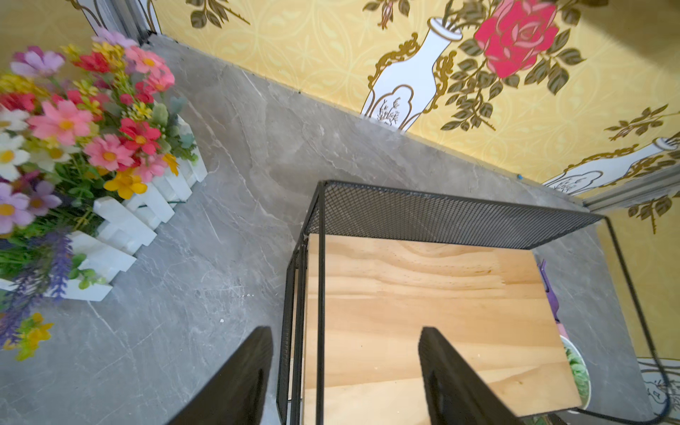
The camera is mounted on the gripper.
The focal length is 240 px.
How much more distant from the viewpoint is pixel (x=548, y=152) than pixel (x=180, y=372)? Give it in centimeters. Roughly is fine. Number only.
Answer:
30
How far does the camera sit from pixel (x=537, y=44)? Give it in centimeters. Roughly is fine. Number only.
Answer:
39
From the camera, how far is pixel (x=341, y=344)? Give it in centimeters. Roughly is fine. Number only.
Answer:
19
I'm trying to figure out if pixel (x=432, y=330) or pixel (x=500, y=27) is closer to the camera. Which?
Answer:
pixel (x=432, y=330)
